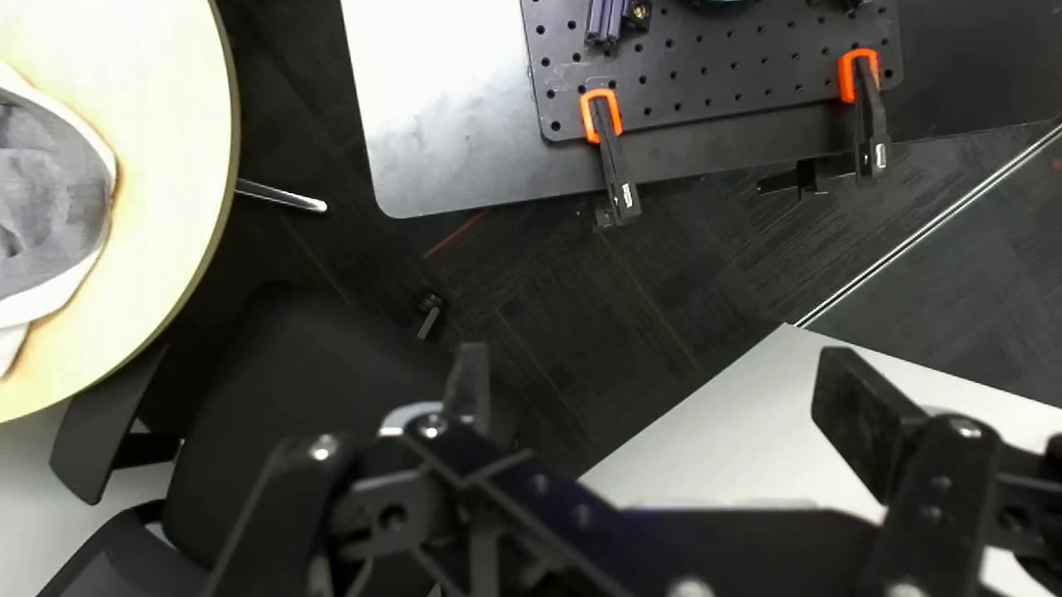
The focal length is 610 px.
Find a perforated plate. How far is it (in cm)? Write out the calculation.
Position in the image: (724, 60)
Opposite edges: (531, 70), (902, 70)
Apparent span = 902 - 531 = 371 px
Physical span ~ 30.4 cm
Distance from the camera = focal length * physical span / apparent span = 610 * 30.4 / 371 = 50.0 cm
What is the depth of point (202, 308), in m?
1.371
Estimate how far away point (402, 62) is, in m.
0.480
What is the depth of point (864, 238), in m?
1.414
